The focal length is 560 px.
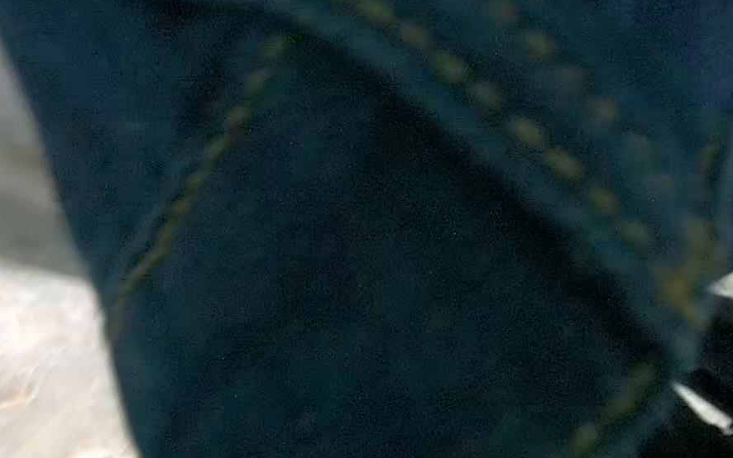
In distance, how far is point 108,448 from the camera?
13.6cm

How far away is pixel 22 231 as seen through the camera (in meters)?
0.096

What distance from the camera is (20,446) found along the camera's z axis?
12.3 cm

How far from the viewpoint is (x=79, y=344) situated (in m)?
0.115
